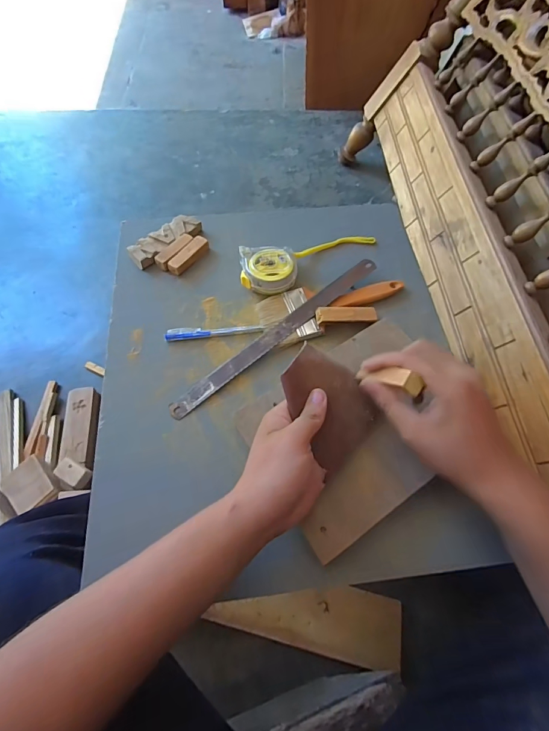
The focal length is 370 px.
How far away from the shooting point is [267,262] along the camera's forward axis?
1.487 feet

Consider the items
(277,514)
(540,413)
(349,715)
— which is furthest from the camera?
(540,413)

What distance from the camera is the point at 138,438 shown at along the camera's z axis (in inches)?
15.38

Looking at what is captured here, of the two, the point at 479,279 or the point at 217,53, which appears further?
the point at 217,53

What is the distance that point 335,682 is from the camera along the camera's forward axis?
656 millimetres

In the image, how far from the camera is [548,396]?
1.947 ft

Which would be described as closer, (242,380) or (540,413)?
(242,380)

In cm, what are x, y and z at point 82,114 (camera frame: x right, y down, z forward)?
(-72.5, -95.6, 133.8)

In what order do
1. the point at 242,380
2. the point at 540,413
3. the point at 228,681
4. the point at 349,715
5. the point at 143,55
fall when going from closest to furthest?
the point at 242,380 < the point at 349,715 < the point at 540,413 < the point at 228,681 < the point at 143,55

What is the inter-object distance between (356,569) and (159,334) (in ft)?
1.061

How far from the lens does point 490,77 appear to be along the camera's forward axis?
0.858 metres

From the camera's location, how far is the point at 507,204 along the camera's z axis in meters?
0.784

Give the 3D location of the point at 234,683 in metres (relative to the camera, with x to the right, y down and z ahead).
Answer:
(-0.071, 0.555, 0.704)

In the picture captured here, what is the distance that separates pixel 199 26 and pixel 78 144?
1329mm

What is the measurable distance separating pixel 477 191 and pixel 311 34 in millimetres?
956

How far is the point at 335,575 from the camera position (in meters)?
0.366

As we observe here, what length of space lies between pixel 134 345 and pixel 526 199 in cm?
81.8

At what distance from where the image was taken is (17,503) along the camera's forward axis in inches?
28.65

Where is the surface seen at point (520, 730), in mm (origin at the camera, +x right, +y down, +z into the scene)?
(212, 313, 350)

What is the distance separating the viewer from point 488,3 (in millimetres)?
797

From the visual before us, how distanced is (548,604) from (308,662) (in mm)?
548

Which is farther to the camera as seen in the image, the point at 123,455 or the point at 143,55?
the point at 143,55

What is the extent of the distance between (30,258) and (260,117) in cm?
95.6
